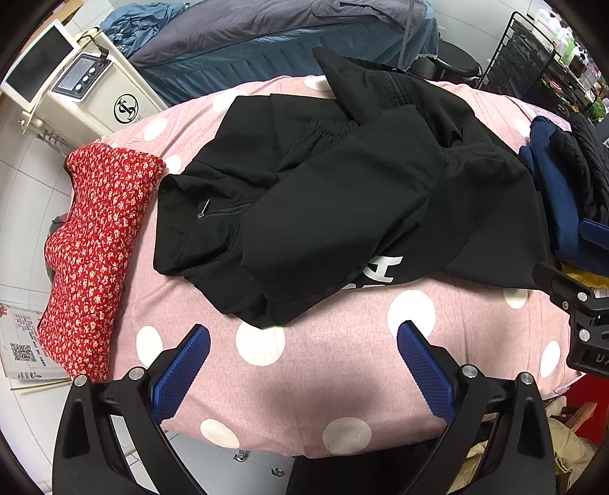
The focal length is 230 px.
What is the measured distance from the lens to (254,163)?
1.095 feet

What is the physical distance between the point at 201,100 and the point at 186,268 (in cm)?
39.2

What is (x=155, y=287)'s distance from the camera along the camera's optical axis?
33.8 centimetres

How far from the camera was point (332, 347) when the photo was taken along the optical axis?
0.291m

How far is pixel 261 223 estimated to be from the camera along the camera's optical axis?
19.8 centimetres

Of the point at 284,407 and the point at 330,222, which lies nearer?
the point at 330,222

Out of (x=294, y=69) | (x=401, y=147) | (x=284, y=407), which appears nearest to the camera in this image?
(x=401, y=147)

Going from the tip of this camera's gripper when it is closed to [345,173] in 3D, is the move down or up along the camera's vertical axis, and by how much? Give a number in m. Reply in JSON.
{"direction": "up", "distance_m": 0.112}

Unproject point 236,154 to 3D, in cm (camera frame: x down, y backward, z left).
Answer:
(-15.9, -33.7, 10.6)

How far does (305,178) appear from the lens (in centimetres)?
21.5

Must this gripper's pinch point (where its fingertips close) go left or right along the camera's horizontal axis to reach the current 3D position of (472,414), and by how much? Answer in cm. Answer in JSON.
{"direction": "right", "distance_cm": 5.1}

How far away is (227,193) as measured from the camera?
329 millimetres

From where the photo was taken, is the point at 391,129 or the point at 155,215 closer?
the point at 391,129

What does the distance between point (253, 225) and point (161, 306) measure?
0.256 metres

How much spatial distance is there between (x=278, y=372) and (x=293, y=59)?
39.50 inches

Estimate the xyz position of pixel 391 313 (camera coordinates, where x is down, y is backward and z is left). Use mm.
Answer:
(78, -291, -116)

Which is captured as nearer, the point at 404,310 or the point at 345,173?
the point at 345,173

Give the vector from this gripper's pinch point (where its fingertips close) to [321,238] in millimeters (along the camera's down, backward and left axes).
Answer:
(-49, -65, -15)

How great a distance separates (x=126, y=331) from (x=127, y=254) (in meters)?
0.145

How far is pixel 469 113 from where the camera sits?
9.51 inches

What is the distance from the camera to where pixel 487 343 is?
0.844ft

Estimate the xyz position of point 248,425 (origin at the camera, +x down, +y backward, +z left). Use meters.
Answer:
(0.256, -0.277, 0.083)

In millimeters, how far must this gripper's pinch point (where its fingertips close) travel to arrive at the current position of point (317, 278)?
98

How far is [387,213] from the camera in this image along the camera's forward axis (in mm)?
193

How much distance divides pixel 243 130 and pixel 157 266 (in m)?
0.257

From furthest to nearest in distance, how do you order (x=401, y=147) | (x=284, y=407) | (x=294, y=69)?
(x=294, y=69) → (x=284, y=407) → (x=401, y=147)

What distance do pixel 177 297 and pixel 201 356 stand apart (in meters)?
0.275
